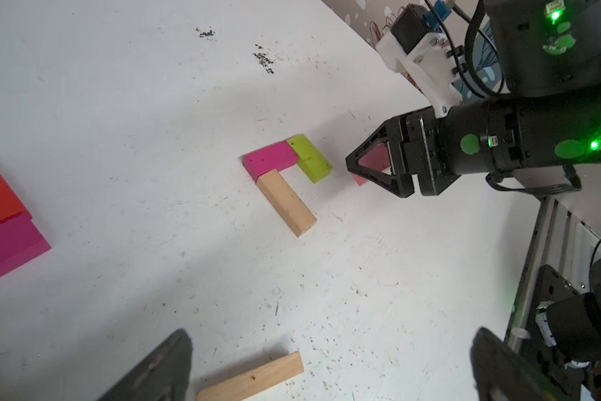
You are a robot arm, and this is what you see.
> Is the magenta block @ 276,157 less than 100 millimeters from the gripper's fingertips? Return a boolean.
False
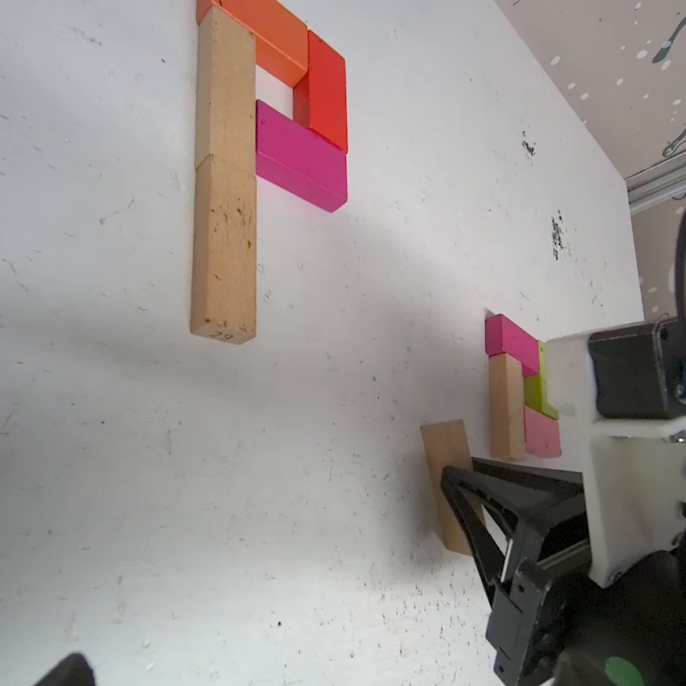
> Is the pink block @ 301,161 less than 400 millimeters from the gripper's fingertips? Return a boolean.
True
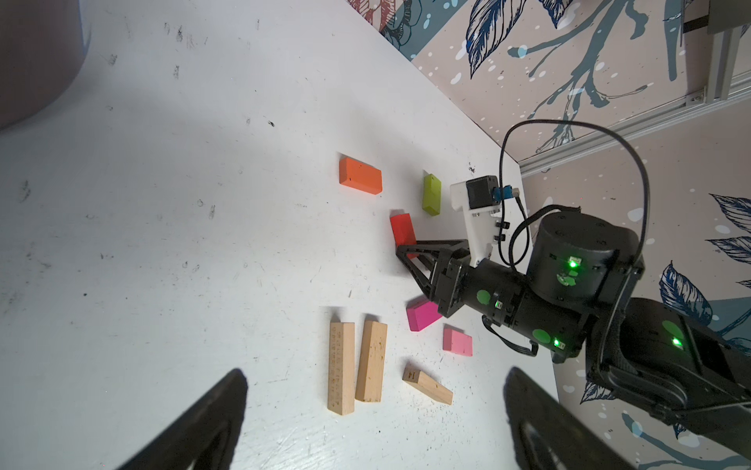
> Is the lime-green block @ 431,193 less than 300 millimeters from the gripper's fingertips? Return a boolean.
False
